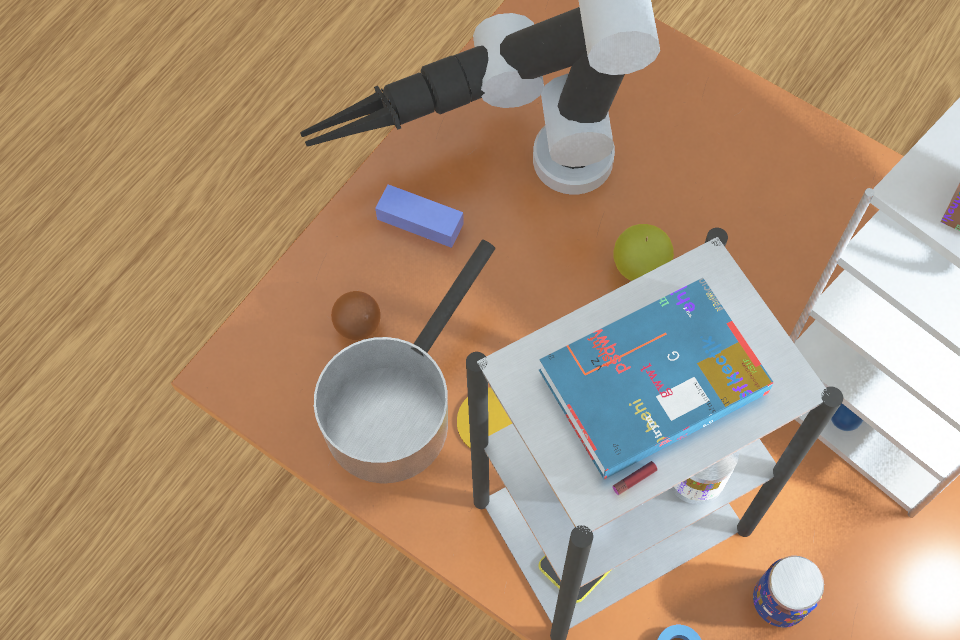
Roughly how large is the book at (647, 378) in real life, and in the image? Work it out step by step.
Real size ~ 18.5 cm
Opposite edges: (569, 420), (738, 331)
Apparent size = sqrt((738 - 569)**2 + (420 - 331)**2) = 191 px
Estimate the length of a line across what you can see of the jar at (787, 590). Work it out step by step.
Real size ~ 6.7 cm
Opposite edges: (767, 570), (809, 612)
Apparent size = sqrt((809 - 767)**2 + (612 - 570)**2) = 59 px
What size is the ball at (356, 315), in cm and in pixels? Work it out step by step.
Real size ~ 6.5 cm
Opposite edges: (331, 315), (380, 315)
Apparent size = 380 - 331 = 49 px
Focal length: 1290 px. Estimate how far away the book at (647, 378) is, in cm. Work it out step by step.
Depth = focal length * real size / apparent size = 1290 * 18.5 / 191 = 124.9 cm
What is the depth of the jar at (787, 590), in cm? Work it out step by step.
Depth = focal length * real size / apparent size = 1290 * 6.7 / 59 = 146.5 cm
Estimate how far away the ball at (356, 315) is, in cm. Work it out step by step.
Depth = focal length * real size / apparent size = 1290 * 6.5 / 49 = 171.1 cm
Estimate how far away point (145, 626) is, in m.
2.313
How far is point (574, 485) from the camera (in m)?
1.195
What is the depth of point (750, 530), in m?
1.628
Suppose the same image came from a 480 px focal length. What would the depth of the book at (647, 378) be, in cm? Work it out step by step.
Depth = focal length * real size / apparent size = 480 * 18.5 / 191 = 46.5 cm
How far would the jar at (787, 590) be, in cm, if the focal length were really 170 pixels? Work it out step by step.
Depth = focal length * real size / apparent size = 170 * 6.7 / 59 = 19.3 cm
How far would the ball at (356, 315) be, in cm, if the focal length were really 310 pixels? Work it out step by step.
Depth = focal length * real size / apparent size = 310 * 6.5 / 49 = 41.1 cm
